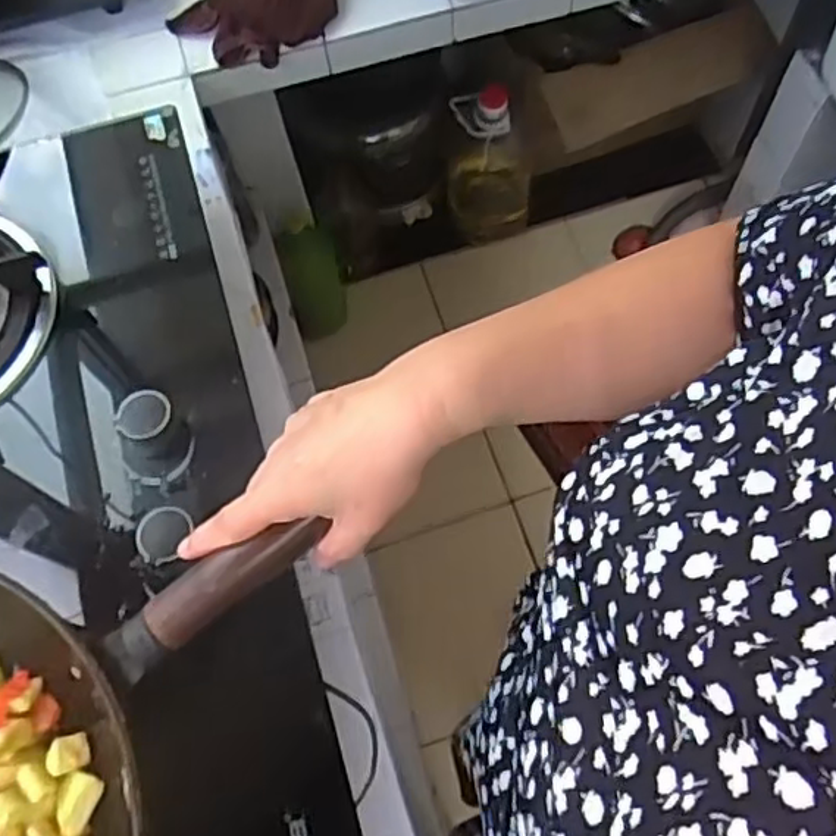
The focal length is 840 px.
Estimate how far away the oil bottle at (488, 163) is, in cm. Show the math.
Opposite edges: (491, 83), (490, 243)
Physical span: about 28.5 cm
Apparent span = sqrt((491 - 490)^2 + (243 - 83)^2) = 160 px
Depth = focal length * physical span / apparent span = 840 * 28.5 / 160 = 149.6 cm
